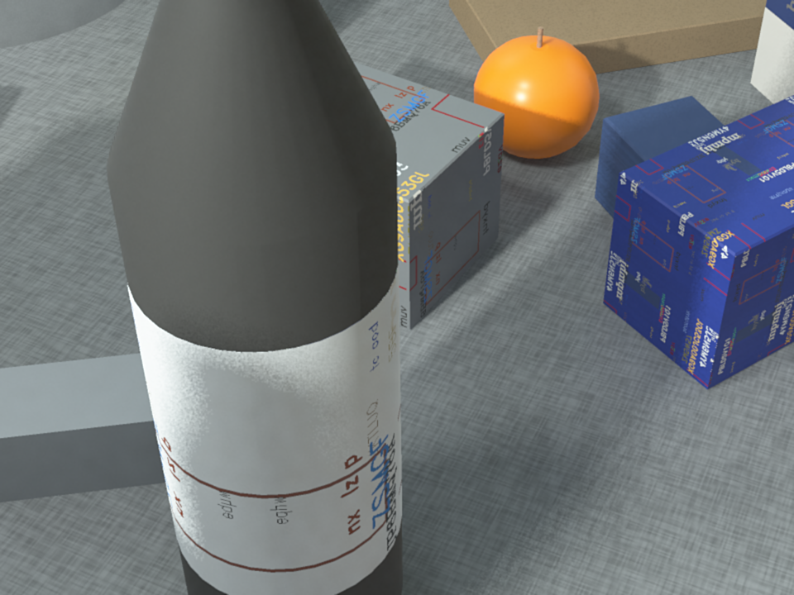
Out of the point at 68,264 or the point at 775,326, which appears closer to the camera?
the point at 775,326

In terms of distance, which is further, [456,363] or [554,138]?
[554,138]

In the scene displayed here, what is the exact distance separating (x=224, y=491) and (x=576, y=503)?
6.48 inches

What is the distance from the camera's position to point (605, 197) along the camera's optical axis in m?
0.624

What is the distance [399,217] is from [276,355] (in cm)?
19.5

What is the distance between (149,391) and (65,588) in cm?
12.1

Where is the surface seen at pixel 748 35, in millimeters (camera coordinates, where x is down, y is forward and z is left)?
(-146, 729, -195)

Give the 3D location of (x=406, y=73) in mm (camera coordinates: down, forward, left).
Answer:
(-123, 723, -5)

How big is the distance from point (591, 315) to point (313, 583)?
0.703ft

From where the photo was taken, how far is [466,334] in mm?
565

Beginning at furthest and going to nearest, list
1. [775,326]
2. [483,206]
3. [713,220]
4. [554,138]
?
[554,138] > [483,206] > [775,326] > [713,220]

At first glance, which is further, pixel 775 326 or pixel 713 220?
pixel 775 326

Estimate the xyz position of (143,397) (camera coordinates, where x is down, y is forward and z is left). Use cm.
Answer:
(3.7, 49.0, 9.4)

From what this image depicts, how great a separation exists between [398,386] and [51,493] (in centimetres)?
17.5

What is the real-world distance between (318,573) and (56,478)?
5.37 inches

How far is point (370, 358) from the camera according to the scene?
0.363 m

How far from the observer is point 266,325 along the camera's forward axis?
0.335 metres

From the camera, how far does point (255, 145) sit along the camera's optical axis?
0.310m

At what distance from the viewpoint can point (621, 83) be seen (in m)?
0.713

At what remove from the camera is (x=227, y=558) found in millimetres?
403

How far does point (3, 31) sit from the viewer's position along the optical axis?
0.741 meters

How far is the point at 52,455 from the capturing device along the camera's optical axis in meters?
0.485

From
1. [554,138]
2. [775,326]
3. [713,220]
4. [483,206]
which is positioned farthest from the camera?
[554,138]
